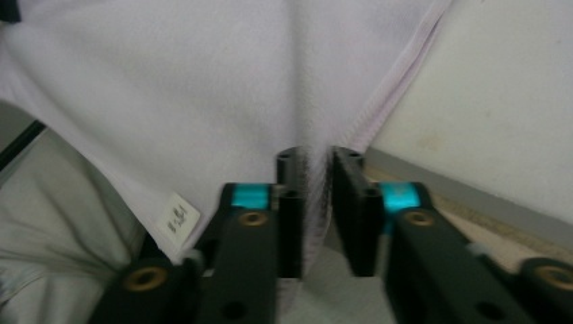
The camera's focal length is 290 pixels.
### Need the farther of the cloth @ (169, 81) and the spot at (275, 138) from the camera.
The cloth @ (169, 81).

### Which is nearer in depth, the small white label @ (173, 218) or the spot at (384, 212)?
The spot at (384, 212).

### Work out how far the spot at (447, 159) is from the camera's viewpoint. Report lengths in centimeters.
12.0 cm.

